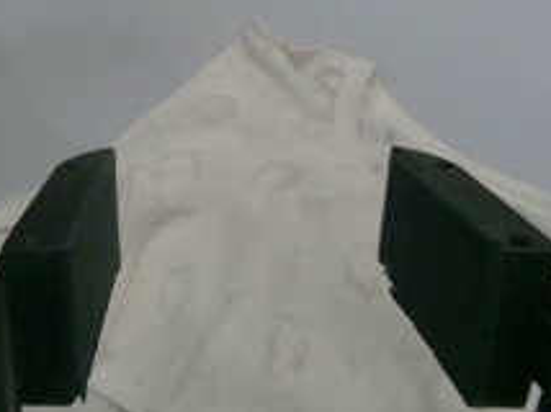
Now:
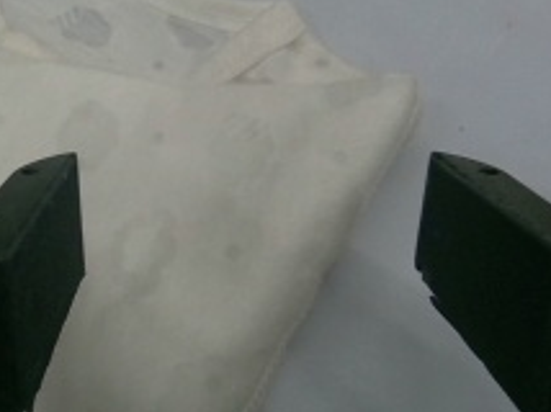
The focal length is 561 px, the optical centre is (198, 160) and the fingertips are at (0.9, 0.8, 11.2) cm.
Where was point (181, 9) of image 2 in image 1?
[523, 200]
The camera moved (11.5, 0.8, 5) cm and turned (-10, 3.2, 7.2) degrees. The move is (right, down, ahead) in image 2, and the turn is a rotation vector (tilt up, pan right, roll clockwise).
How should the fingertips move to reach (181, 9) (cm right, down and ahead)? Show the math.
Match in image 1: (523, 200)
Lens distortion: small
With the camera's turn undone = (523, 200) rotated by (10, -3.2, -7.2) degrees = (481, 64)
Shift in x = 481 - 181 = 300 px
Pixels from centre = 481 - 198 = 283 px
Depth = (focal length · move right - pixels from centre · move ahead) / shift = (561 · 11.5 - 283 · 5) / 300 = (6451.5 - 1415) / 300 = 5036.5 / 300 = 16.8 cm
Right of the camera = (x - centre x) · depth / focal length = (181 - 198) · 16.8 / 561 = -0.5 cm
Down from the camera = (y - centre y) · depth / focal length = (9 - 160) · 16.8 / 561 = -4.5 cm
From the fingertips = (right, down, depth) - fingertips = (-0.5, -4.5, 16.8) - (0.9, 0.8, 11.2) = (-1.4, -5.3, 5.6) cm
If I closed now, would that point be between the fingertips? no
